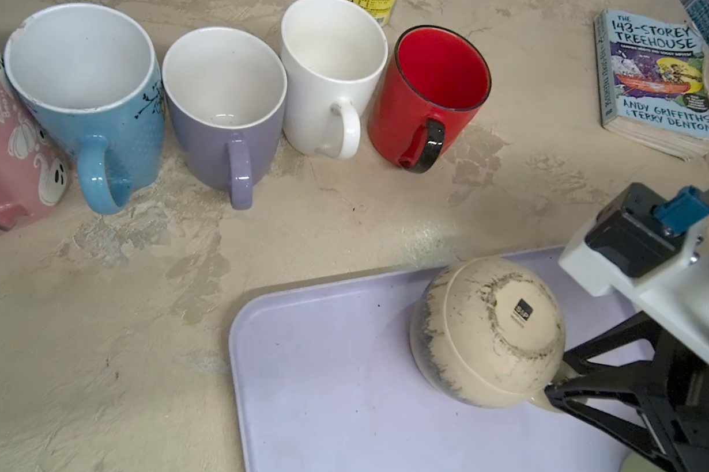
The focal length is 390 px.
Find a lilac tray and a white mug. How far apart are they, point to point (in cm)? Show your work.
Lilac tray: pixel (372, 458), depth ≈ 28.5 cm
White mug: pixel (334, 41), depth ≈ 32.6 cm
Gap across the image ≈ 31.1 cm
Depth gap = 32.6 − 28.5 = 4.1 cm
Straight-line distance = √(gap across the image² + depth gap²) = √(31.1² + 4.1²) = 31.4 cm
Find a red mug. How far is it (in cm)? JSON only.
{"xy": [449, 86], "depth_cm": 37.4}
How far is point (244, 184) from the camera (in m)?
0.270
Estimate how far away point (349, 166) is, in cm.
37.8
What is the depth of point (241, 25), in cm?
41.3
